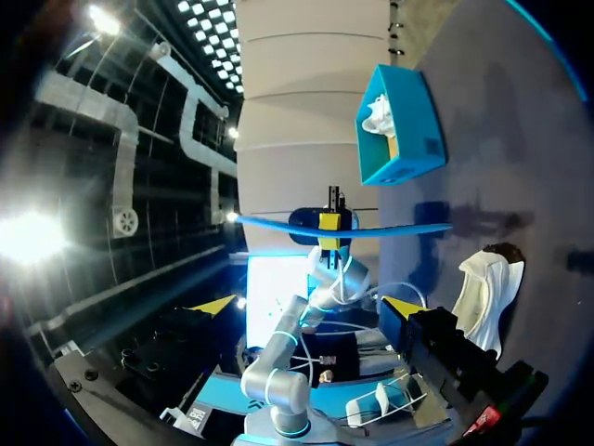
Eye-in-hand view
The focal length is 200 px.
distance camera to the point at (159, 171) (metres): 3.22
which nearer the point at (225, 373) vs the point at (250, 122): point at (250, 122)
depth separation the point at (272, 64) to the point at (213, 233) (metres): 4.12
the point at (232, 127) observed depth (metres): 5.08
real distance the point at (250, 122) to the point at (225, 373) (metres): 3.41
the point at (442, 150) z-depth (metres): 0.38
